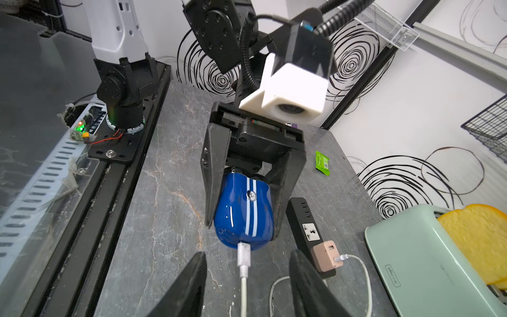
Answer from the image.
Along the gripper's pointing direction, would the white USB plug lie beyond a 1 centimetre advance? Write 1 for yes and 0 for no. 1
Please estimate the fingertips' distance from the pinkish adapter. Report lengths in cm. 28.1 centimetres
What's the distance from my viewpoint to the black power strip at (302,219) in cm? 39.7 centimetres
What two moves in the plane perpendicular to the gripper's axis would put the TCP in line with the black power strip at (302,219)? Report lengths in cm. 11.8 centimetres to the right, then 20.6 centimetres down
